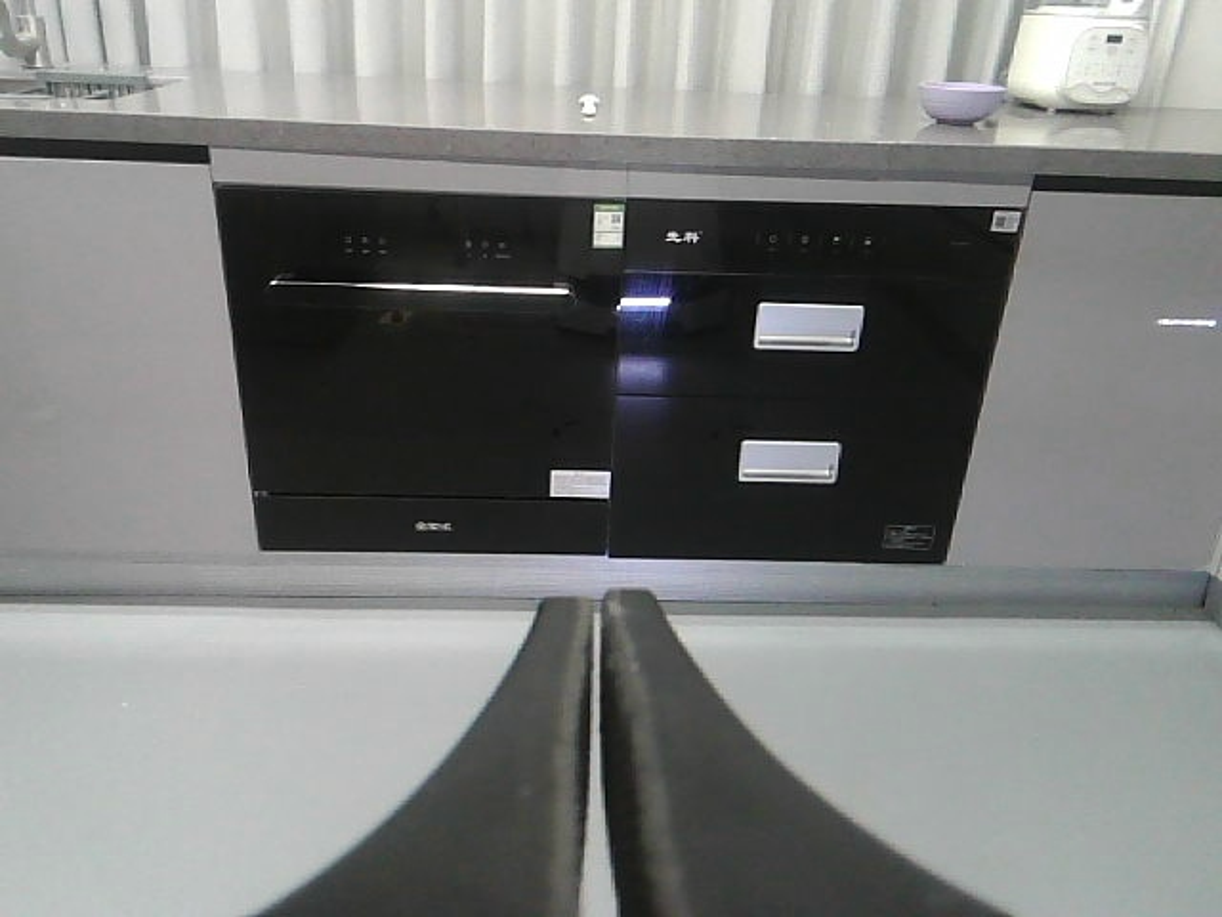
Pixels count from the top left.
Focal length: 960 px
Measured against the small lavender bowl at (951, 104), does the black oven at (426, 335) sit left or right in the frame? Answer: left
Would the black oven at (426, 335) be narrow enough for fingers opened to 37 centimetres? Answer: no
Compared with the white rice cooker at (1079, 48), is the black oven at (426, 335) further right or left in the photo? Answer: left
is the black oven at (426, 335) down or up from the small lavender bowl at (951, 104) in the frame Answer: down
